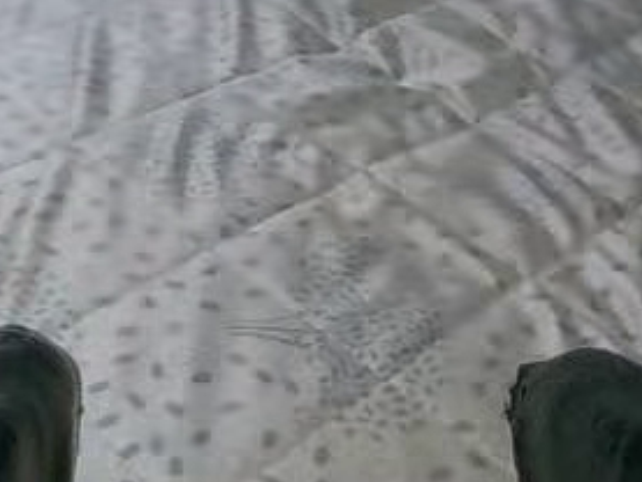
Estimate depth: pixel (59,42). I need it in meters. Roughly 0.505 meters
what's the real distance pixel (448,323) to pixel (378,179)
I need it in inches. Roughly 3.8 inches
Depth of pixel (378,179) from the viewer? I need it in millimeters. Roughly 463 millimeters
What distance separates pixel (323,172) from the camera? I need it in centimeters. Roughly 46.0 centimeters
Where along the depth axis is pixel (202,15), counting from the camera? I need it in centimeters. Roughly 55.4 centimeters
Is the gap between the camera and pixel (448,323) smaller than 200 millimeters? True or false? False
